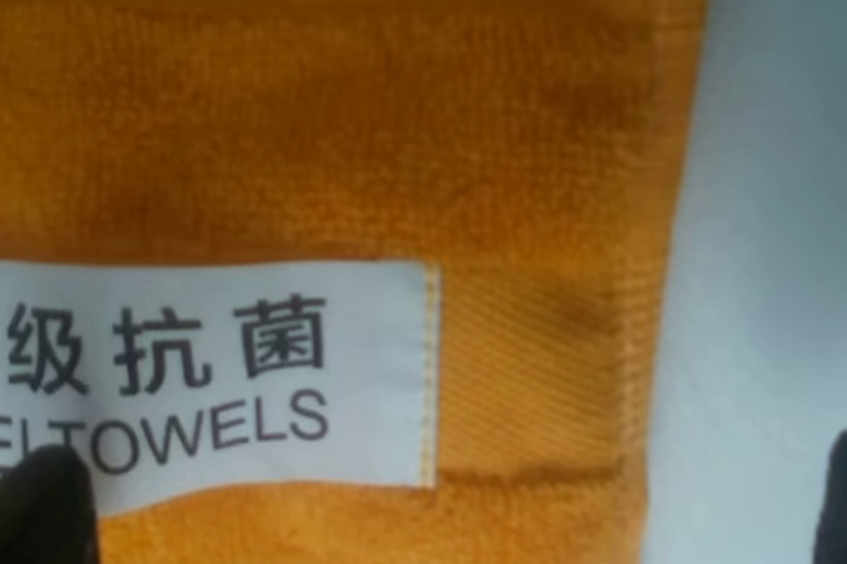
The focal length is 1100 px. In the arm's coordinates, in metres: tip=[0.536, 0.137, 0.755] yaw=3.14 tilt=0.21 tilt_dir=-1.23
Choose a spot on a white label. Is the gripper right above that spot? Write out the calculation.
White label: pixel (190, 380)
Spot straight below the gripper: (446, 456)
Error right in the picture ≈ -0.029 m
Error up in the picture ≈ 0.010 m
Picture right, in the arm's axes = (cos(yaw), sin(yaw)) = (cos(3.14), sin(3.14)) = (-1.000, 0.002)
Picture up, in the arm's axes = (-sin(yaw), cos(yaw)) = (-0.002, -1.000)
Move = error right * picture right + error up * picture up = -0.029 * (-1.000, 0.002) + 0.010 * (-0.002, -1.000) = (0.029, -0.010) m
Target = tip + move = (0.536, 0.137) + (0.029, -0.010) = (0.565, 0.127) m
Length of the move = sqrt(0.029^2 + (-0.010)^2) = 0.031 m
Lined up (within 0.02 m)? 0.031 >= 0.02, so no
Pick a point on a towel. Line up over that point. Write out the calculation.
Towel: pixel (154, 17)
Spot straight below the gripper: (446, 456)
Error right in the picture ≈ -0.034 m
Error up in the picture ≈ 0.051 m
Picture right, in the arm's axes = (cos(yaw), sin(yaw)) = (cos(3.14), sin(3.14)) = (-1.000, 0.002)
Picture up, in the arm's axes = (-sin(yaw), cos(yaw)) = (-0.002, -1.000)
Move = error right * picture right + error up * picture up = -0.034 * (-1.000, 0.002) + 0.051 * (-0.002, -1.000) = (0.034, -0.051) m
Target = tip + move = (0.536, 0.137) + (0.034, -0.051) = (0.570, 0.086) m
Length of the move = sqrt(0.034^2 + (-0.051)^2) = 0.061 m
Lined up before the move (within 0.02 m)? 0.061 >= 0.02, so no
